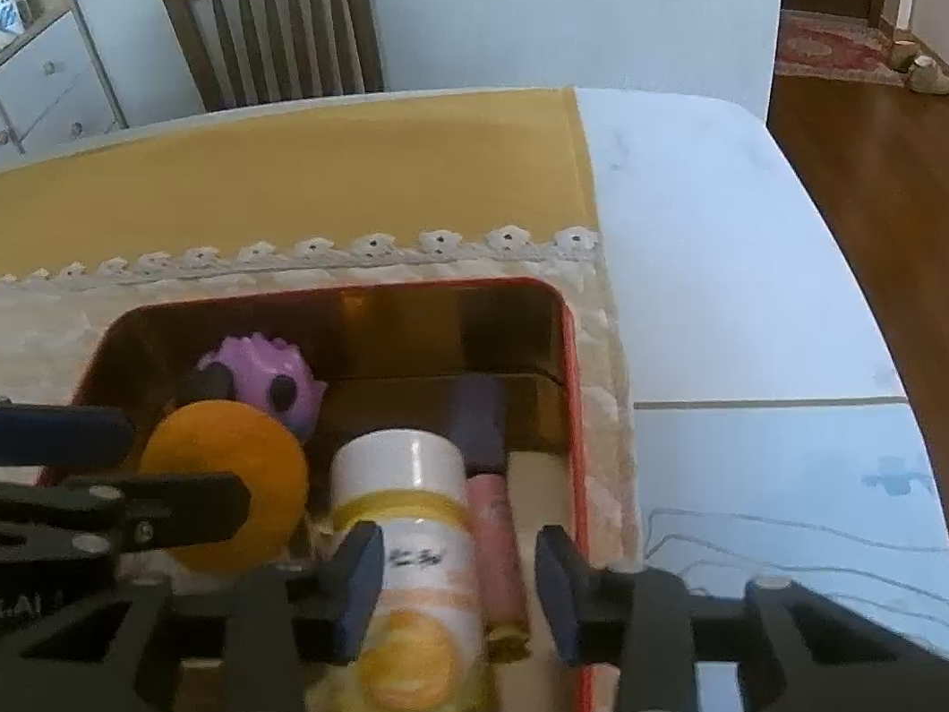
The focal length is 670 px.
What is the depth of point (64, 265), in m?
0.385
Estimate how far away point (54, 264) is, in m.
0.389
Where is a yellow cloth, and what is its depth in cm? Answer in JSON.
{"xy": [478, 162], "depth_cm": 38.5}
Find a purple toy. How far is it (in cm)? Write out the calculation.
Location: (269, 373)
Endpoints: (221, 345), (319, 407)
Span in pixels = sqrt((319 - 221)**2 + (407 - 345)**2) = 116 px
Actual span ~ 4.3 cm
Depth = focal length * actual span / span in pixels = 670 * 4.3 / 116 = 24.8 cm
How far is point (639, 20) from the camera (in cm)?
99.9
